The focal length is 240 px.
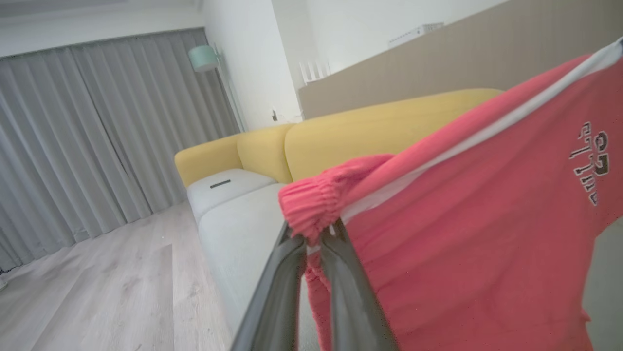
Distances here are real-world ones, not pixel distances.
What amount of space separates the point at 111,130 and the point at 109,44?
0.984 m

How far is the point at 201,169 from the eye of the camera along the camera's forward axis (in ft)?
8.011

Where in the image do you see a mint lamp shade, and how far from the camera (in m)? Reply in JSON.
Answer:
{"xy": [203, 57], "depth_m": 2.575}

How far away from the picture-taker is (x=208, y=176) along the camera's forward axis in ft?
8.132

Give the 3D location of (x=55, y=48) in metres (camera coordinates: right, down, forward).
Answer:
(-2.707, -1.460, 2.320)

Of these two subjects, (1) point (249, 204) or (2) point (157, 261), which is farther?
(2) point (157, 261)

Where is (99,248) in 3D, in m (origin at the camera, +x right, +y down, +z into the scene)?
(-2.105, 0.619, 2.280)

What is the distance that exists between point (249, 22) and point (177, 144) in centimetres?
187.3

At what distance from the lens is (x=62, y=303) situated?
1439 mm

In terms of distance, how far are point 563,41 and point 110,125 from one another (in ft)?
12.090

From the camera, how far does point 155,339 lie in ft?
3.232

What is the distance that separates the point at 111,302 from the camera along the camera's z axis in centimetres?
132.8

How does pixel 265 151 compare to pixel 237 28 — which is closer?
pixel 265 151

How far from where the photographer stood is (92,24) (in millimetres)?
2443

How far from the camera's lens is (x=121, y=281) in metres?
1.543

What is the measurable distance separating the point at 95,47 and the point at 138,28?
1.693ft

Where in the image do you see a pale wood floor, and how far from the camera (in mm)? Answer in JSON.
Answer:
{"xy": [107, 292], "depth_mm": 1442}

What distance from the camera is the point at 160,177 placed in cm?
302.2

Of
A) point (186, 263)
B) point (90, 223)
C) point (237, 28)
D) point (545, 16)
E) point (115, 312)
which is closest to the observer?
point (545, 16)
